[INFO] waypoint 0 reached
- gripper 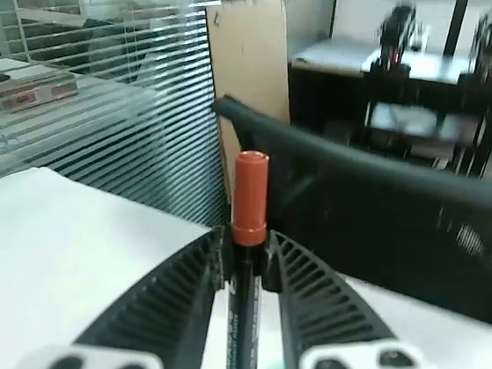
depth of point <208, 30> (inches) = 51.5
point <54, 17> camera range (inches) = 34.5
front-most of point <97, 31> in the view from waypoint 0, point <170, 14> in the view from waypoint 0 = point <97, 31> in the view from waypoint 0
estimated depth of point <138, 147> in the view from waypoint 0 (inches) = 46.3
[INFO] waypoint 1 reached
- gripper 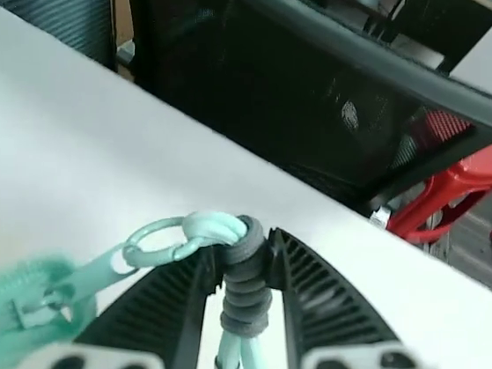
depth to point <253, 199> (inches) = 17.2
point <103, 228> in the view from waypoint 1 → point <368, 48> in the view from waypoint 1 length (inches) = 11.3
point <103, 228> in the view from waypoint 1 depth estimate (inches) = 14.3
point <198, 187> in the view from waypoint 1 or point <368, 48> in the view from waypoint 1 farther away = point <198, 187> in the view from waypoint 1
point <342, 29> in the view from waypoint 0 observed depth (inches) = 90.3
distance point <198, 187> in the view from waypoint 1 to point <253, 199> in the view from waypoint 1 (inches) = 2.4
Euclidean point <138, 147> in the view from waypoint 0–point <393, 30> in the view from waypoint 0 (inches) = 36.4
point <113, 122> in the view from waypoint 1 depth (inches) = 17.7
